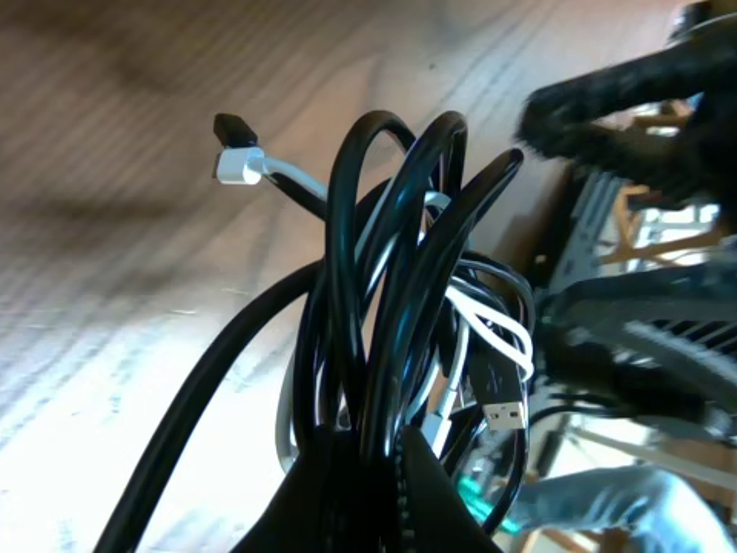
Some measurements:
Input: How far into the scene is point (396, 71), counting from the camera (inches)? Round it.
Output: roughly 11 in
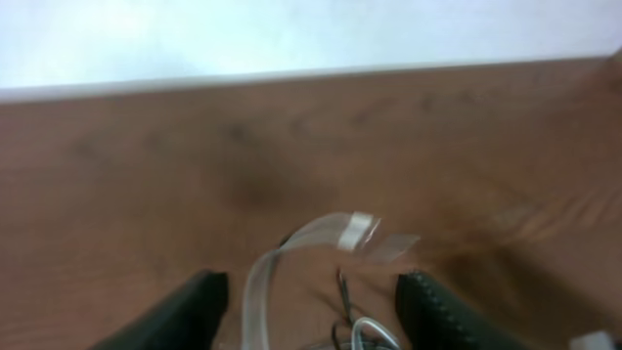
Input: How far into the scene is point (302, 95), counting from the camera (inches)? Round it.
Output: roughly 21 in
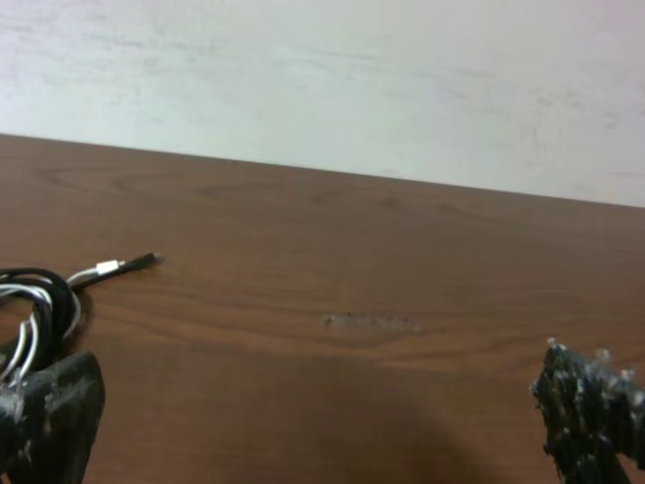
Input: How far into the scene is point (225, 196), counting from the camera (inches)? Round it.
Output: roughly 20 in
